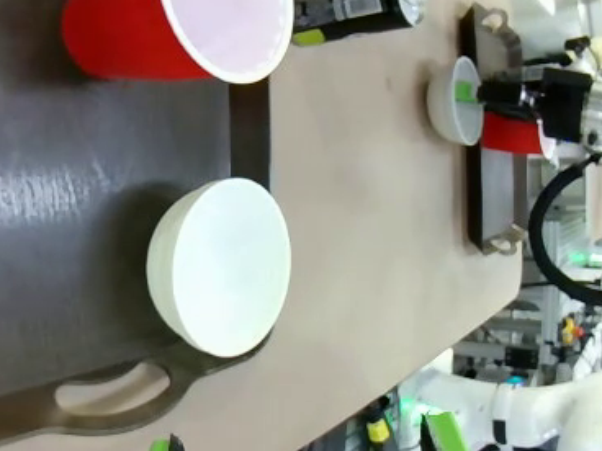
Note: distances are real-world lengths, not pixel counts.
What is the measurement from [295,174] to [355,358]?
226 millimetres

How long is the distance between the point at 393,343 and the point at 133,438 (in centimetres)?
38.8

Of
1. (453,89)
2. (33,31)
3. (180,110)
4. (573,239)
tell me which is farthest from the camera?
(573,239)

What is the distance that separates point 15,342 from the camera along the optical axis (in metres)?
0.318

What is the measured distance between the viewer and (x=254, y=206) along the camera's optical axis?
39.0 centimetres

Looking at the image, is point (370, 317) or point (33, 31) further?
point (370, 317)

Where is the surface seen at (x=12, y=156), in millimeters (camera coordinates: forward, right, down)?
(311, -165, -40)

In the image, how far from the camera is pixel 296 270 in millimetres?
551

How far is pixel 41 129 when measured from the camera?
0.328 meters

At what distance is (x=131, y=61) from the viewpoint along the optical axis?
0.976ft

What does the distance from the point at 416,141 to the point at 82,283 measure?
1.632 ft

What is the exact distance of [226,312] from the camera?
38.3 centimetres

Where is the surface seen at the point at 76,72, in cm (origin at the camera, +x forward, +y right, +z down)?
(34.5, -14.0, -9.7)

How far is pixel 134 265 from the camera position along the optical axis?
0.397 metres

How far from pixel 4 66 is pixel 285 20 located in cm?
16.3

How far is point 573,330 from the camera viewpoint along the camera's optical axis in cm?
250.0

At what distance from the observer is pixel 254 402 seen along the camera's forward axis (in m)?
0.505

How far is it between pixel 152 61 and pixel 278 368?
0.330 metres

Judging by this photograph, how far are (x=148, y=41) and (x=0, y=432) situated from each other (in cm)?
22.7

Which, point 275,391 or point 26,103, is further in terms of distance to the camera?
point 275,391

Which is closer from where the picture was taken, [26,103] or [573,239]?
[26,103]

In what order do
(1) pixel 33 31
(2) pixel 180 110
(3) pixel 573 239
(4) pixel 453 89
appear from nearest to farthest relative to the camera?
1. (1) pixel 33 31
2. (2) pixel 180 110
3. (4) pixel 453 89
4. (3) pixel 573 239

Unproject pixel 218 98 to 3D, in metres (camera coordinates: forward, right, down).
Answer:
(0.462, -0.065, -0.101)
